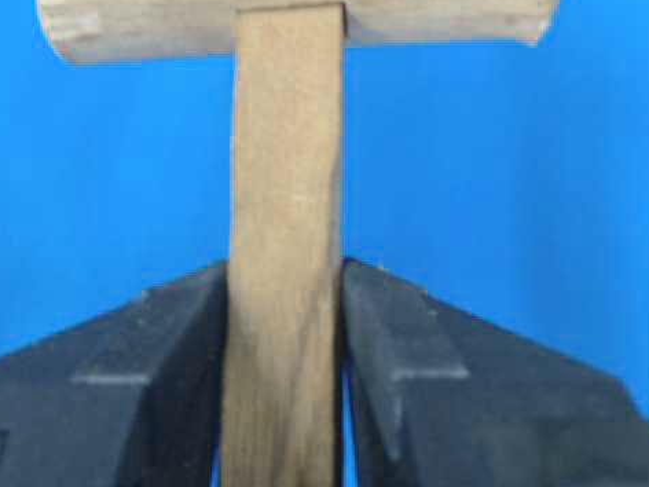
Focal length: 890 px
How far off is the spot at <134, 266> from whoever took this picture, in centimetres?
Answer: The spot at <134, 266> sits about 27.9cm away.
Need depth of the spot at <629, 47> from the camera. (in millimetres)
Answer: The depth is 307mm.
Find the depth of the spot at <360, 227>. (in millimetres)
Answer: Maybe 281mm.
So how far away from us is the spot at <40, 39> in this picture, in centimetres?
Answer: Depth: 32.8cm.
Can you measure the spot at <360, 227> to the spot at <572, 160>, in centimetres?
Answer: Around 7.1cm, point to point.
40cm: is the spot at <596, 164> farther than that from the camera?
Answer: No
